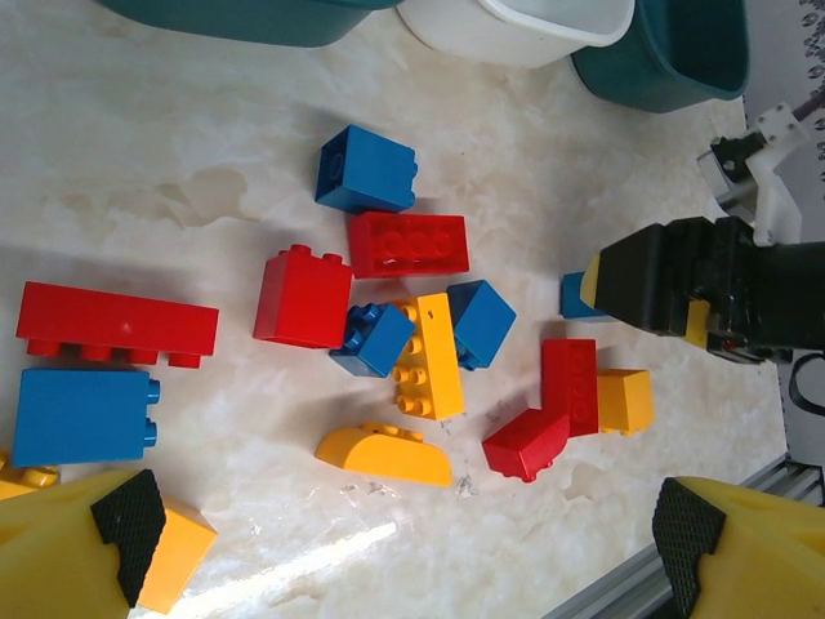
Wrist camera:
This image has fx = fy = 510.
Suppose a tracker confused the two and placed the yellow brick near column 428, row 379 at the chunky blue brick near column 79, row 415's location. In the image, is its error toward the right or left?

Left.

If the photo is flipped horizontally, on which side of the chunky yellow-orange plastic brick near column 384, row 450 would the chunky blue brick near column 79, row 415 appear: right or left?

Right.

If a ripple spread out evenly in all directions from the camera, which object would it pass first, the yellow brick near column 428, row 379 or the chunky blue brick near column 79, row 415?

The chunky blue brick.

